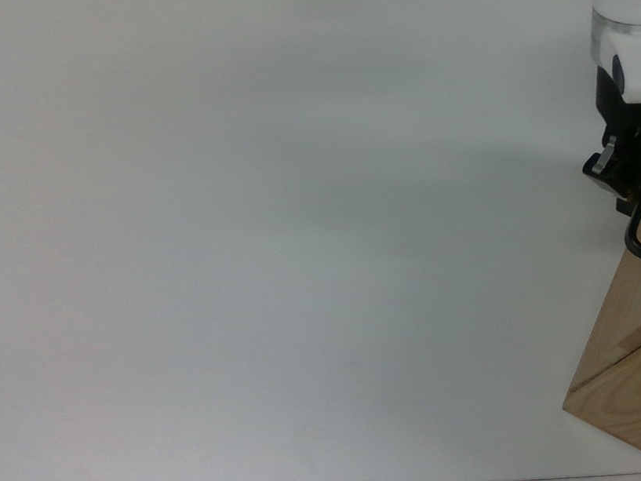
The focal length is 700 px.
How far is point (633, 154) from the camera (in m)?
0.640
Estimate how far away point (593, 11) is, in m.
0.577
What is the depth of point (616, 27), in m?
0.553
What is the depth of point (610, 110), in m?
0.613
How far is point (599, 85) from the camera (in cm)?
61.5
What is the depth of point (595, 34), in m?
0.583
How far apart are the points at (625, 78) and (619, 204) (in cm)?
20.3
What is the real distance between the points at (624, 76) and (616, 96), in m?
0.069
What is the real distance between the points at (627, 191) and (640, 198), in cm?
3.6
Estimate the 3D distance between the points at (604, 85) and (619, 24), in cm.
6.8
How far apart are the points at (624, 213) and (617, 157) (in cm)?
9.0
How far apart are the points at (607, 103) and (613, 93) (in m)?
0.013
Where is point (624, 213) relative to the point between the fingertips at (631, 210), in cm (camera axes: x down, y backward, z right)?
0.2, 1.1, -1.0
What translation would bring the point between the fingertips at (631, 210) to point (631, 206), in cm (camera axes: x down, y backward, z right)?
-0.4, 1.9, -0.6
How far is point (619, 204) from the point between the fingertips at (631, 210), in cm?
2.1
